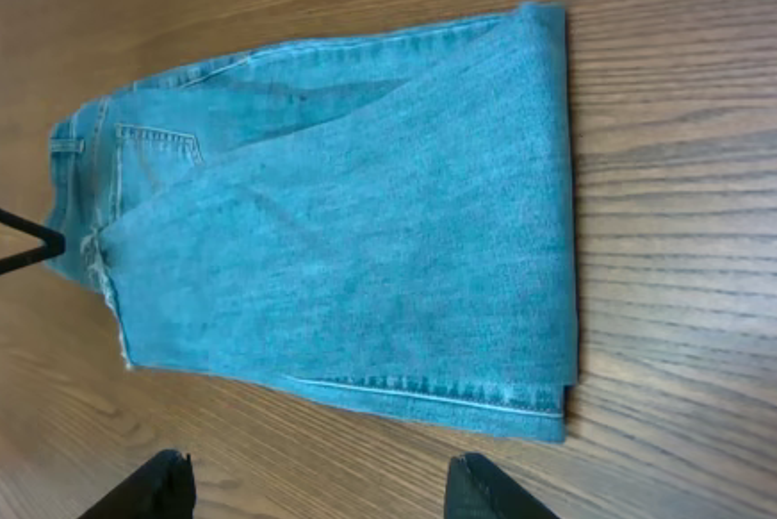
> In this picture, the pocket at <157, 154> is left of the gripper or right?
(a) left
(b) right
a
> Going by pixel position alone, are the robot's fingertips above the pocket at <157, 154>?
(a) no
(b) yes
a
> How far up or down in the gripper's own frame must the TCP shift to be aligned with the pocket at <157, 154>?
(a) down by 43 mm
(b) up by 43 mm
a
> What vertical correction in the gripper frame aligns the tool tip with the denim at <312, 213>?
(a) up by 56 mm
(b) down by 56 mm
b
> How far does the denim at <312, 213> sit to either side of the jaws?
Left by 5 mm
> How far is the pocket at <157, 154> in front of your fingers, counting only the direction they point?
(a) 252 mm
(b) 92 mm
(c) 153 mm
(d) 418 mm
d
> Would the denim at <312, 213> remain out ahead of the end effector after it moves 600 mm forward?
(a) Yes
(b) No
b
